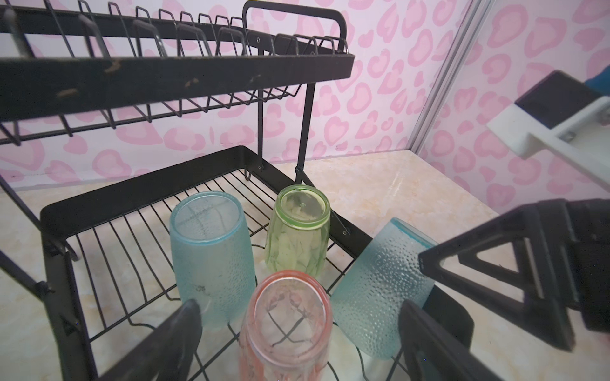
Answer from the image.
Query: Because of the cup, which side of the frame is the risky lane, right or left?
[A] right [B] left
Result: B
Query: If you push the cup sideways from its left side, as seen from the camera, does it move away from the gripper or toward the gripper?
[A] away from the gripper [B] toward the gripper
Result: B
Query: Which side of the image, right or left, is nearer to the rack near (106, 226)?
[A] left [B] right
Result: A
